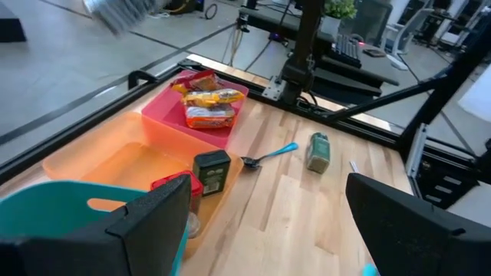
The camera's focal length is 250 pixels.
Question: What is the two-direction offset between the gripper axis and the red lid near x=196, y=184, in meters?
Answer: Aligning the claw with the red lid near x=196, y=184 in the gripper's frame takes 0.085 m to the left and 0.128 m down.

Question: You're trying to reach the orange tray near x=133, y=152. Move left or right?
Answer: The orange tray near x=133, y=152? left.

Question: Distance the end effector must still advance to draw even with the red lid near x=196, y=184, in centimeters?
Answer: It's 22.1 cm.

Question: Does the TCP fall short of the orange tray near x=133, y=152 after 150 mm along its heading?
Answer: yes

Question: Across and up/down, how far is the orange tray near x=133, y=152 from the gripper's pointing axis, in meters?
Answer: Shift 0.237 m to the left and 0.135 m down.

